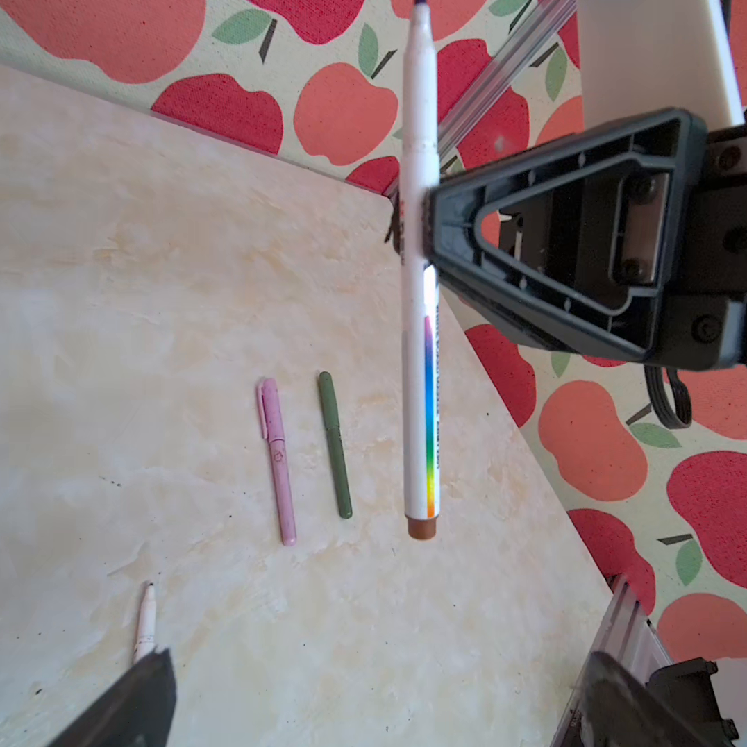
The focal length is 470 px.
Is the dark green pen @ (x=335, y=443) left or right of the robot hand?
Left
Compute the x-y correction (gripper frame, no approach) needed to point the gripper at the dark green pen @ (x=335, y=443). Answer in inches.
Left 1.3 inches and down 5.3 inches
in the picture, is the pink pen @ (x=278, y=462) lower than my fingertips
No
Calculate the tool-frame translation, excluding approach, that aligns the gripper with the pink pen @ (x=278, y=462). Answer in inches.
Left 3.0 inches and down 4.6 inches
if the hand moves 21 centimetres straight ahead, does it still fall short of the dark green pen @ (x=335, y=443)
Yes
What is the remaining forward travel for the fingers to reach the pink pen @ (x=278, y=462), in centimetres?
25.6 centimetres
